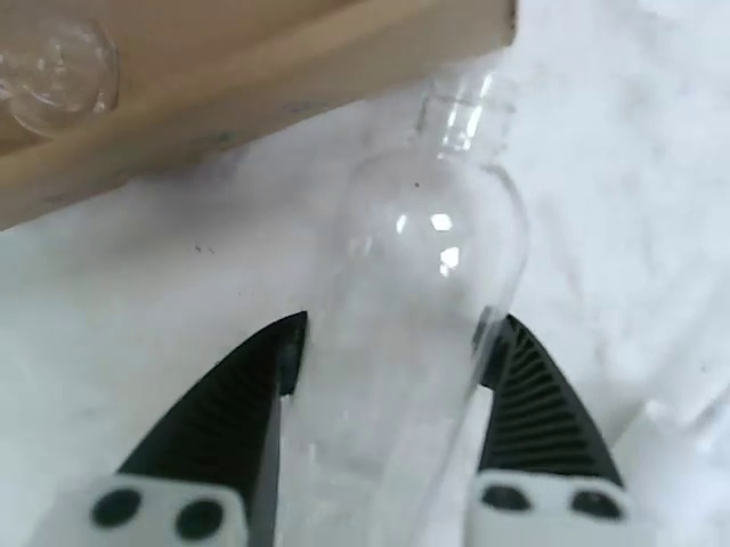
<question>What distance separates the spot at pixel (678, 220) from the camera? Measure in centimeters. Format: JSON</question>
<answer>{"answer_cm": 11.9}</answer>
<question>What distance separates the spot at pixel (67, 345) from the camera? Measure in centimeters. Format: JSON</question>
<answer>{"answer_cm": 16.4}</answer>
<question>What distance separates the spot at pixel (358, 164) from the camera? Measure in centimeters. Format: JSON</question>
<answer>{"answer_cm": 13.7}</answer>
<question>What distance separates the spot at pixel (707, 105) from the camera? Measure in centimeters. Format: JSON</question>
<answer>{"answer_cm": 11.5}</answer>
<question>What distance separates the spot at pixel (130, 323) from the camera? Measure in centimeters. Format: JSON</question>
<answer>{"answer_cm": 15.6}</answer>
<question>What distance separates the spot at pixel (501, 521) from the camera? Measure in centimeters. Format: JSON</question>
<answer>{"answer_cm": 7.4}</answer>
